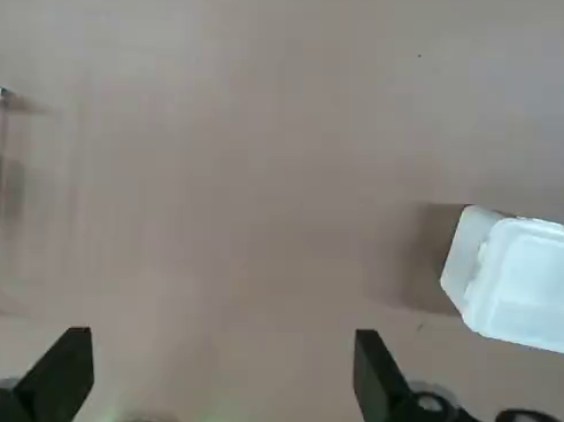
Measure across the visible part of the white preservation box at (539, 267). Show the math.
Physical span ≈ 15.0 cm
Endpoints: (523, 344), (549, 222)
Apparent span = sqrt((549 - 523)^2 + (344 - 222)^2) = 125 px
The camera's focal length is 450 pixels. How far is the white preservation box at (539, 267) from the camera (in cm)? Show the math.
Distance = focal length * physical span / apparent span = 450 * 15.0 / 125 = 54.0 cm
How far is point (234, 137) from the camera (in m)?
0.628
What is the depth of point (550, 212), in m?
0.630
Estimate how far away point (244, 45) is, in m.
0.602
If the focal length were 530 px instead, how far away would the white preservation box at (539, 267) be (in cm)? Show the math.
Distance = focal length * physical span / apparent span = 530 * 15.0 / 125 = 63.6 cm
